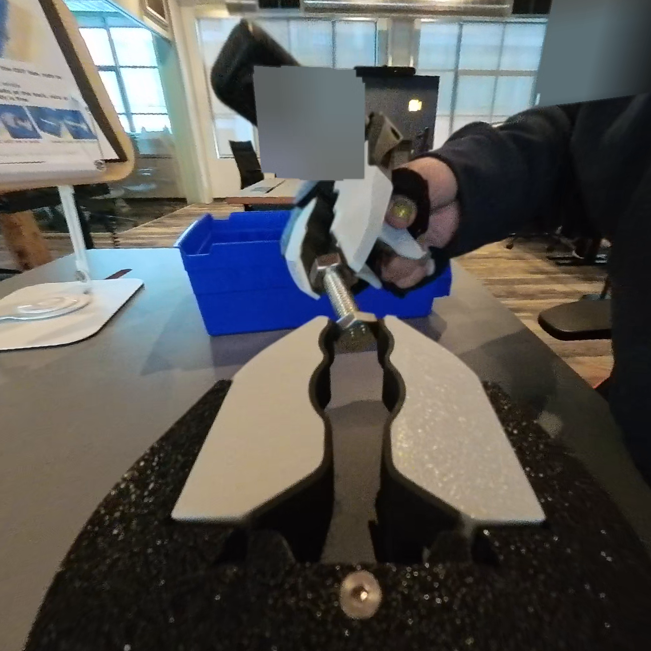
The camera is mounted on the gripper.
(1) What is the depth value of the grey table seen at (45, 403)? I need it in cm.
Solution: 31.4cm from the camera.
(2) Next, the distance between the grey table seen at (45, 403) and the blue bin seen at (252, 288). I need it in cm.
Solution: About 20.1cm, straight-line.
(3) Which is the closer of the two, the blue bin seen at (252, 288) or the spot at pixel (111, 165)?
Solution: The blue bin seen at (252, 288) is closer.
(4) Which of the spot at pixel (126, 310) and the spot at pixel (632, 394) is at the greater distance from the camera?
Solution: The spot at pixel (126, 310) is further away.
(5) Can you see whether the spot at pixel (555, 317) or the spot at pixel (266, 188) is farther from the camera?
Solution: The spot at pixel (266, 188) is the more distant one.
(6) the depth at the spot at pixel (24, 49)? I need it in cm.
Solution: Somewhere near 46.0cm.
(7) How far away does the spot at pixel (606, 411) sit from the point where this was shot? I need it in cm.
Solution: The spot at pixel (606, 411) sits about 26.4cm away.
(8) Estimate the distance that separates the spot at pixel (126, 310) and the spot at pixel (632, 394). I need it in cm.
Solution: About 54.3cm apart.
